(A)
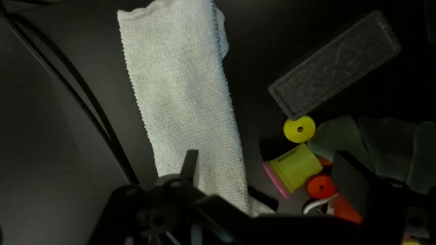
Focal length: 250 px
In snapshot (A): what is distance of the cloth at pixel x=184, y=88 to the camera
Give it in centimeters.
27.2
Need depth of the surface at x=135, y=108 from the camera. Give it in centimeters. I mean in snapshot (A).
31.5
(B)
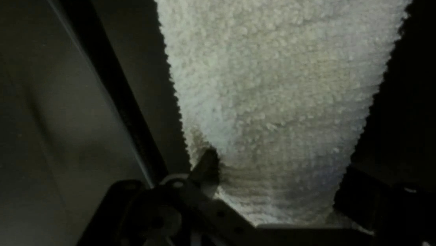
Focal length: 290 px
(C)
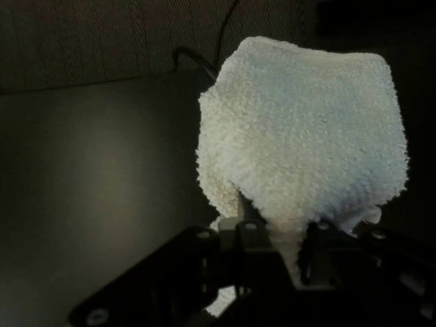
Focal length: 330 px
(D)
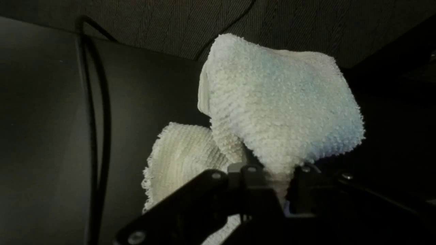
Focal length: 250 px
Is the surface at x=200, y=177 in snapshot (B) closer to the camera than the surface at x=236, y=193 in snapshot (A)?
Yes.
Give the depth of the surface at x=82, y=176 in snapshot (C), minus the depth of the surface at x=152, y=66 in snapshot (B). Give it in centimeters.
23.5
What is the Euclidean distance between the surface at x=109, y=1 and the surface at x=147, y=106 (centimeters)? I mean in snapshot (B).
5.7
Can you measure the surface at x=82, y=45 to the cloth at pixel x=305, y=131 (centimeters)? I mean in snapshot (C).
116.4
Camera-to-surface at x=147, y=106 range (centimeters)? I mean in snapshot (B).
16.0
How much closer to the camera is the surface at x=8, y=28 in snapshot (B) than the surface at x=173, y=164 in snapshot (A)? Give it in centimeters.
14.9
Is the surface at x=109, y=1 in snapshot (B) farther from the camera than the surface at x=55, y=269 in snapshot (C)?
No.
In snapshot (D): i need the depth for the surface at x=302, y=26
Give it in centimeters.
101.4
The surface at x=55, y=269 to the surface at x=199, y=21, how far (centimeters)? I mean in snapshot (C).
88.6
